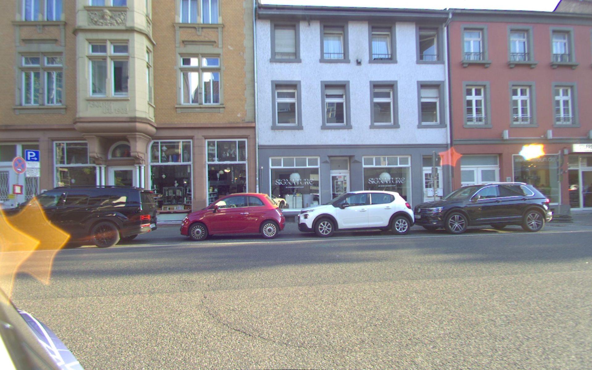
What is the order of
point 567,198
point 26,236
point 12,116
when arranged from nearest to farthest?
point 26,236, point 12,116, point 567,198

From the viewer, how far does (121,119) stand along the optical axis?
12.4m

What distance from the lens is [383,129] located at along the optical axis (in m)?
14.6

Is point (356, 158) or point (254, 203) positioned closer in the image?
point (254, 203)

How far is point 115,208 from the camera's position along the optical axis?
883 cm

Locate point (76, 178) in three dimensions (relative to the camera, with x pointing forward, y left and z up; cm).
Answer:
(1544, 1077, 25)

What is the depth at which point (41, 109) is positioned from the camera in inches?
525

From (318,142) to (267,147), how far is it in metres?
2.34

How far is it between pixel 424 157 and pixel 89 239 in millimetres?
13951

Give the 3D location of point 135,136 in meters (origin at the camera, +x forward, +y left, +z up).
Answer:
(12.72, 6.44, 1.91)

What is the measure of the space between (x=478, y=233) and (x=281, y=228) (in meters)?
6.48

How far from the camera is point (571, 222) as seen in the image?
12750mm

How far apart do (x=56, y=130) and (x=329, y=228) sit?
12565mm

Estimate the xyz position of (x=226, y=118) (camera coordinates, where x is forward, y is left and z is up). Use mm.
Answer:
(14030, 2981, 2918)

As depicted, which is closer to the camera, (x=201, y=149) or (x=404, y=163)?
(x=201, y=149)

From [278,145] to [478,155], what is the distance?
9922mm

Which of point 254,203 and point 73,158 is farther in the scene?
point 73,158

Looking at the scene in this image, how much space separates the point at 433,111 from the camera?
15.8 m

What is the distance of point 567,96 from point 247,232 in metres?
17.4

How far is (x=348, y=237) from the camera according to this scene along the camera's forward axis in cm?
999

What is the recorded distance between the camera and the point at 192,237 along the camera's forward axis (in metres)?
9.73

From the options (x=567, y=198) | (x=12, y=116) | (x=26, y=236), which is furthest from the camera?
(x=567, y=198)

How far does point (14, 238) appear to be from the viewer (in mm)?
8329
